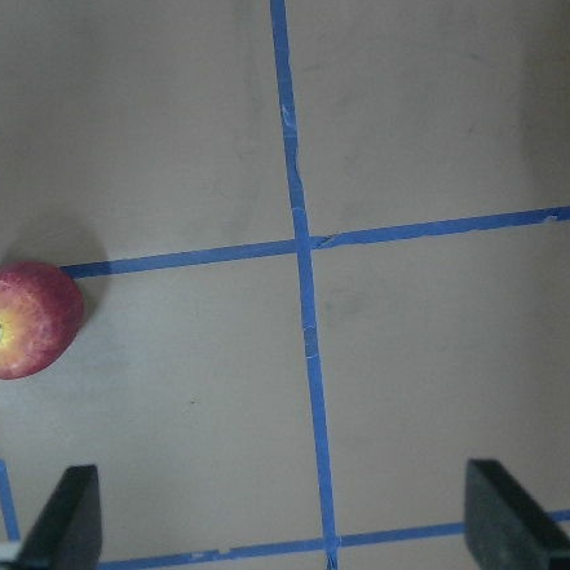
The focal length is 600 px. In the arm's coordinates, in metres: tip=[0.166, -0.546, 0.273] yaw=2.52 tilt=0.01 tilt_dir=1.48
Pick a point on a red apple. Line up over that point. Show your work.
Red apple: at (20, 314)
Where the gripper would land: (249, 293)
Gap right in the image: about -0.142 m
Gap up in the image: about 0.001 m
Image right, in the arm's axes = (cos(yaw), sin(yaw)) = (cos(2.52), sin(2.52)) = (-0.813, 0.582)
Image up, in the arm's axes = (-sin(yaw), cos(yaw)) = (-0.582, -0.813)
Move = gap right * image right + gap up * image up = -0.142 * (-0.813, 0.582) + 0.001 * (-0.582, -0.813) = (0.115, -0.083) m
Target = tip + move = (0.166, -0.546) + (0.115, -0.083) = (0.281, -0.629) m
Distance to move = sqrt(0.115^2 + (-0.083)^2) = 0.142 m
Lined up before the move (within 0.02 m)? 0.142 >= 0.02, so no
